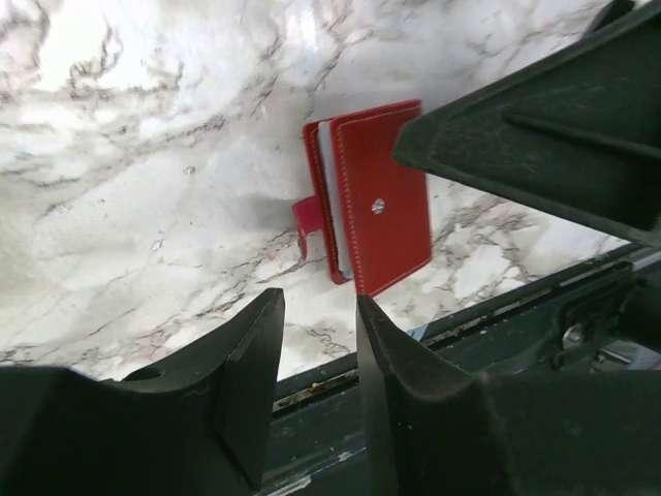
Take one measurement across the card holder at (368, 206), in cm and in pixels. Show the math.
Physical size: about 8.7 cm
Edges: (294, 205), (427, 195)
Size in the image = sqrt((427 - 294)^2 + (205 - 195)^2) = 133 px
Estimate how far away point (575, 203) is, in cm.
12.3
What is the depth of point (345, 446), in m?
0.323
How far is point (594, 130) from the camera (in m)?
0.118
